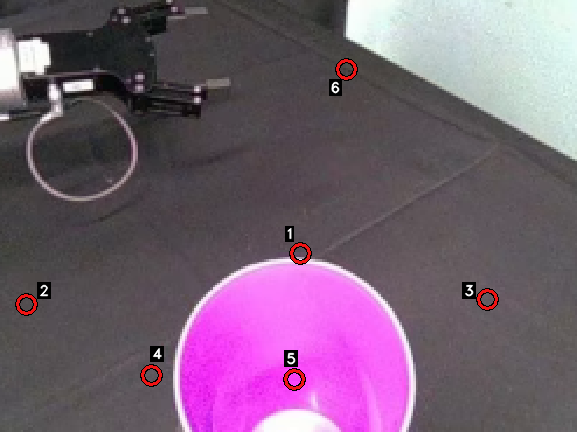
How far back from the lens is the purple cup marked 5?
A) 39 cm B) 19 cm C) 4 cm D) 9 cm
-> B
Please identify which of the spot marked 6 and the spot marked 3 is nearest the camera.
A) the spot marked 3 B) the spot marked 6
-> A
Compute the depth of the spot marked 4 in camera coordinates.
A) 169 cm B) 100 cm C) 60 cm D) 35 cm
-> D
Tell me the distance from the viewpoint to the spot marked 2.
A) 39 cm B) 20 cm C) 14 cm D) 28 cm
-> A
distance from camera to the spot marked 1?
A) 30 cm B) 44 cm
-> B
